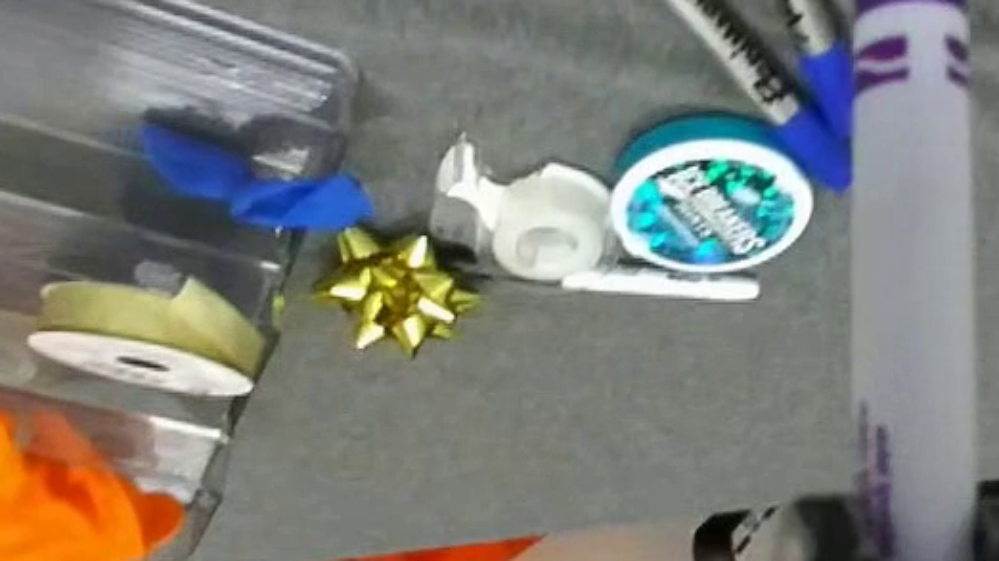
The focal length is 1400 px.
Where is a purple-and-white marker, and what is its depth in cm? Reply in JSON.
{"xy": [913, 224], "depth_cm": 16.3}
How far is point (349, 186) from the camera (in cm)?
50.5
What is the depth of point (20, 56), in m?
0.48
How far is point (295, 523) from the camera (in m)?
0.83
